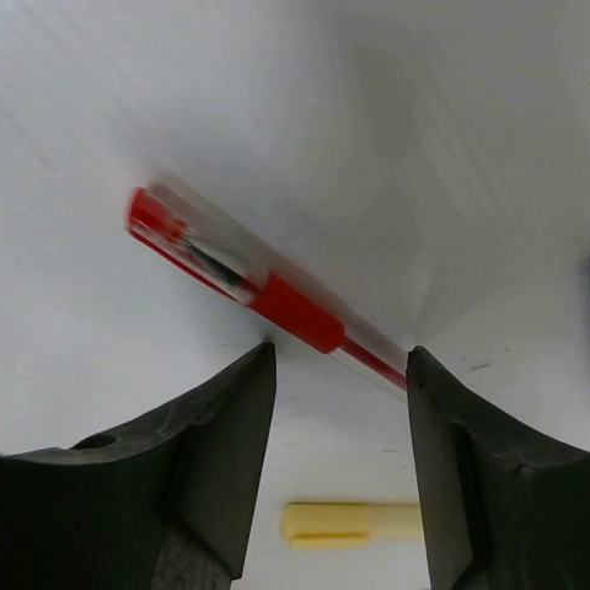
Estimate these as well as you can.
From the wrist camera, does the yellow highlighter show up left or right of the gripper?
left
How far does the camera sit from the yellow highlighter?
238 millimetres
